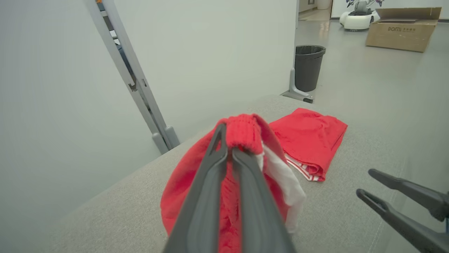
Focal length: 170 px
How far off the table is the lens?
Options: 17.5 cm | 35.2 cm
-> 35.2 cm
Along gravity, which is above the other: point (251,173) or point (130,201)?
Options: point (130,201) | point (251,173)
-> point (251,173)
